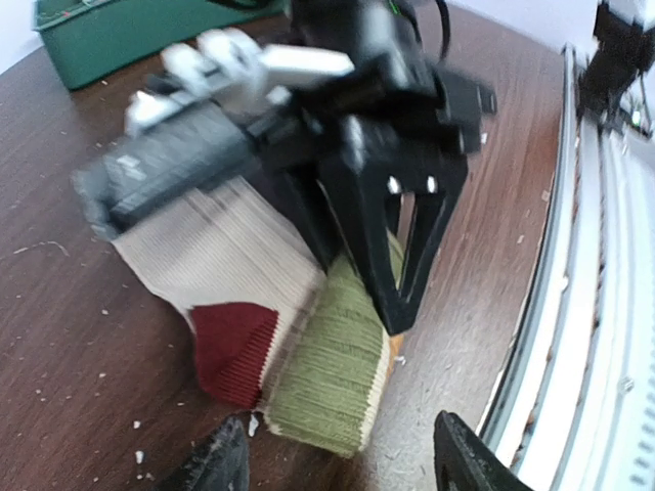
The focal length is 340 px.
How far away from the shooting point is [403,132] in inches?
4.64

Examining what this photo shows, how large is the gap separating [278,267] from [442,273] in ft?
0.292

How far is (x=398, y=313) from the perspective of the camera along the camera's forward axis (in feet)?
0.445

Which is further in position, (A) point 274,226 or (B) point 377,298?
(A) point 274,226

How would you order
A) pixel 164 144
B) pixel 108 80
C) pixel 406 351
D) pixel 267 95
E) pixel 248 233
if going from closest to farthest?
pixel 164 144
pixel 267 95
pixel 406 351
pixel 248 233
pixel 108 80

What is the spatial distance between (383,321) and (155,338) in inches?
4.38

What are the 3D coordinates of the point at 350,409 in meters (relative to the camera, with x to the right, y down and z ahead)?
(0.005, 0.052, 0.109)

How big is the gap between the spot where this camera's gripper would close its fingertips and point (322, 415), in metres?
0.014

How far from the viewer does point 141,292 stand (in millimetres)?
163

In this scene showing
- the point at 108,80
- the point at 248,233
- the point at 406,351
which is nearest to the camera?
the point at 406,351

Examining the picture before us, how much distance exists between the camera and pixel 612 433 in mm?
136

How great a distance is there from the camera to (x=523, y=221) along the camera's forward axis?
0.693ft

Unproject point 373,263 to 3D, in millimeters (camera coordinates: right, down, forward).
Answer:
(13, 3, 124)

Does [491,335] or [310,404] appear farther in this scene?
[491,335]

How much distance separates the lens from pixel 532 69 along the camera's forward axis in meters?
0.355

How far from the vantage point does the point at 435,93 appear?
0.316 ft

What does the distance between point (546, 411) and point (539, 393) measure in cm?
1.1

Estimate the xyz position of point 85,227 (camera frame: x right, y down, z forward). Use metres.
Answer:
(-0.161, -0.017, 0.180)

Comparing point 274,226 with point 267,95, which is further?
point 274,226

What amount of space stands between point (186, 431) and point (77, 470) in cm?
6.6

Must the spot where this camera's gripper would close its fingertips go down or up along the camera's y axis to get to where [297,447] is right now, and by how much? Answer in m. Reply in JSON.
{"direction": "down", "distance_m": 0.032}

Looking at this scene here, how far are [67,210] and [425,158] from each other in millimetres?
227

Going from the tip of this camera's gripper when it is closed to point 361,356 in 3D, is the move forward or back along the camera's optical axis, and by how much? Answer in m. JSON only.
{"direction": "forward", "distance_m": 0.026}

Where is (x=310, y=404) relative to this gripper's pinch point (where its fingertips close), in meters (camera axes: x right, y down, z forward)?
(-0.010, -0.002, 0.015)

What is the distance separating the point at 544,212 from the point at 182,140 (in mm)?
236

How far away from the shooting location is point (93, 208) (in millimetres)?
71

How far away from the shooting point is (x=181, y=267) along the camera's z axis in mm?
173
